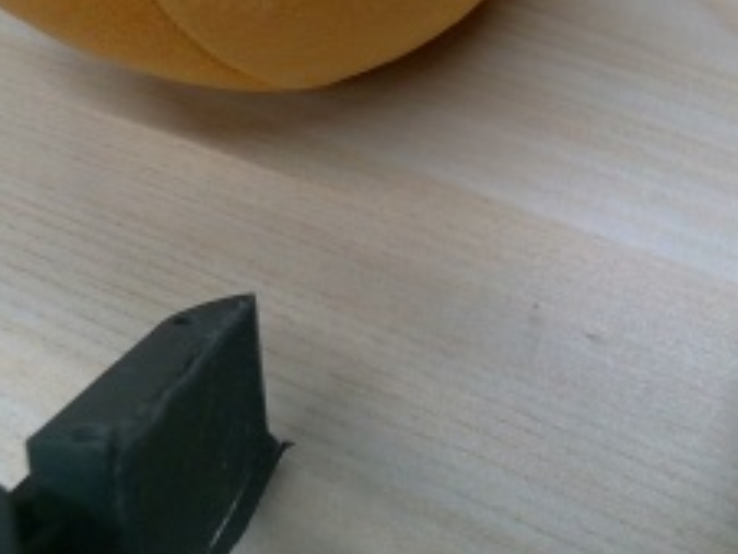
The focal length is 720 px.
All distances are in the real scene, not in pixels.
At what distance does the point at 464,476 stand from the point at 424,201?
49mm

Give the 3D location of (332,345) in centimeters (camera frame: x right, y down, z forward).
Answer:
(-0.5, 1.1, 11.5)

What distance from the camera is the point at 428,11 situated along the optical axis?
0.111 meters

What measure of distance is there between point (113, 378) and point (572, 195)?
0.081 metres

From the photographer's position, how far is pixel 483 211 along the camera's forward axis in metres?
0.123

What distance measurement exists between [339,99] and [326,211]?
2.6cm

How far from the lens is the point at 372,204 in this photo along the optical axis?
127 mm

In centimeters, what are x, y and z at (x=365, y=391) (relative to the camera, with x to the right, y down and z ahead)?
(0.0, 1.8, 11.0)

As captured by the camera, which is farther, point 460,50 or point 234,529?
point 460,50

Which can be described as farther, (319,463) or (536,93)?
(536,93)

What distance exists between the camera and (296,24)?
10.1 centimetres

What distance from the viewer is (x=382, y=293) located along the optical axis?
0.118 m

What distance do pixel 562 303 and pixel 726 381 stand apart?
28 millimetres

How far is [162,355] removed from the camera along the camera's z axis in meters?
0.076

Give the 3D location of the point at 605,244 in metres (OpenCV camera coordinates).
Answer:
(0.040, -0.006, 0.116)

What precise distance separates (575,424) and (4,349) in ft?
0.299

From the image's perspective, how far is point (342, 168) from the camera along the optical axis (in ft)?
0.434

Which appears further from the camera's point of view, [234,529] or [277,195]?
[277,195]

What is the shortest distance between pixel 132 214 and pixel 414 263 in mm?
52

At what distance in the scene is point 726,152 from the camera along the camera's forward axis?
0.122 metres

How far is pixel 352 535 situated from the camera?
3.91 inches
